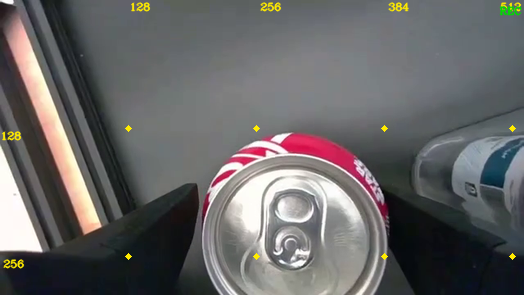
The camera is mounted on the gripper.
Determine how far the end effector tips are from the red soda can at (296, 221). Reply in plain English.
Measured at the fingertips, my distance to the red soda can at (296, 221) is 2 centimeters.

